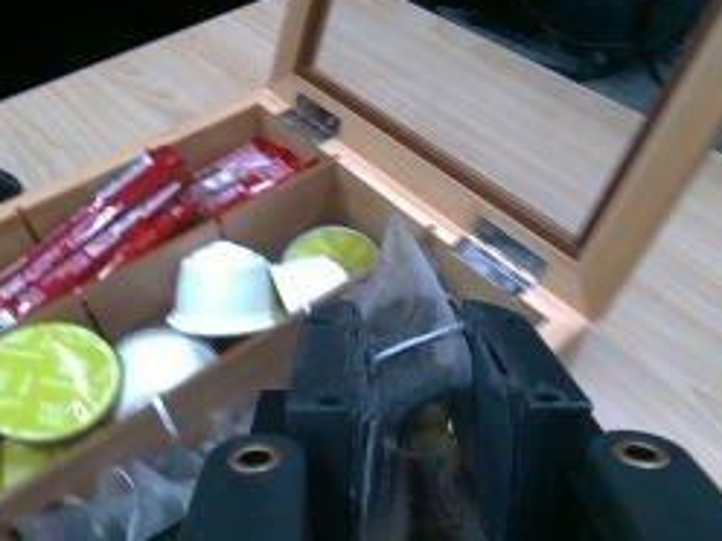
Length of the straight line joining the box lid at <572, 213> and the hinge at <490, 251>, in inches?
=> 1.5 inches.
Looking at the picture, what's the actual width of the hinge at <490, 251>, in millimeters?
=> 21 millimeters.
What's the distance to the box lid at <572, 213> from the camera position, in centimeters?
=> 27.0 centimeters.
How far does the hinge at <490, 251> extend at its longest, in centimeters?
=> 3.6 centimeters.
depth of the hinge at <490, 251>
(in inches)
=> 10.8 inches.
